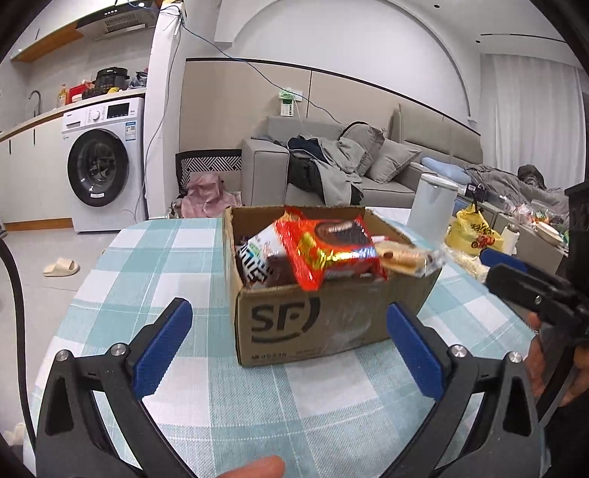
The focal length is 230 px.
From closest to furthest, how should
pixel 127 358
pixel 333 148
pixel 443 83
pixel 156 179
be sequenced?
1. pixel 127 358
2. pixel 156 179
3. pixel 333 148
4. pixel 443 83

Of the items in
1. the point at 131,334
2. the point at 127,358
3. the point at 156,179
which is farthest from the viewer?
the point at 156,179

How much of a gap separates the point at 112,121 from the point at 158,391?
173.2 cm

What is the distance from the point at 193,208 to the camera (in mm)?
1731

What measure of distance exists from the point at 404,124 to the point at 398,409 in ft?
9.14

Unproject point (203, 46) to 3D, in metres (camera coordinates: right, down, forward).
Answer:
(-0.795, -1.700, 1.404)

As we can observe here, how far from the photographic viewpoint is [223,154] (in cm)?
200.2

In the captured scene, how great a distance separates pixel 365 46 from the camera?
1.78m

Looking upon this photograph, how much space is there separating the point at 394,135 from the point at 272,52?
1.60 meters

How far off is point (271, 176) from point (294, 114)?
0.94 m

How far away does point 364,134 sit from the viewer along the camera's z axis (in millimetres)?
1799

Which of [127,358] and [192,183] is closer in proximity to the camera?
[127,358]

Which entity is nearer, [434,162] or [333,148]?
[333,148]

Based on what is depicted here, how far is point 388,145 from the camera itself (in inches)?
75.52

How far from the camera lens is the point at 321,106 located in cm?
197.6

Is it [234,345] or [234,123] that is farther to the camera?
[234,123]

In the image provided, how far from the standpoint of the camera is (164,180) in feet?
4.89

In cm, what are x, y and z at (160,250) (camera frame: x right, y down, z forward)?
(-29.0, 2.6, 44.4)

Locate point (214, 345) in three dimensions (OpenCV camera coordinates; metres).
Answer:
(-0.103, 0.139, 0.268)

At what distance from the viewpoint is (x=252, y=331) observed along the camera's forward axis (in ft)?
0.69

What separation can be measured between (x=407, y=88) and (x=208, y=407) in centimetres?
313.1

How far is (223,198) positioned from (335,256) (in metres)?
1.92

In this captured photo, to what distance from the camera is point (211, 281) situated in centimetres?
38.5
